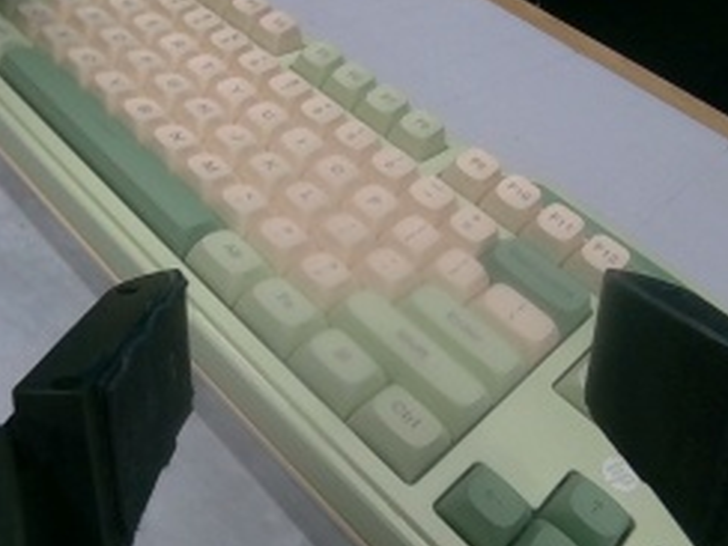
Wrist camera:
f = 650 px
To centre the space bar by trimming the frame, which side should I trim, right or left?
right
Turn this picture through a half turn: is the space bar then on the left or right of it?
right
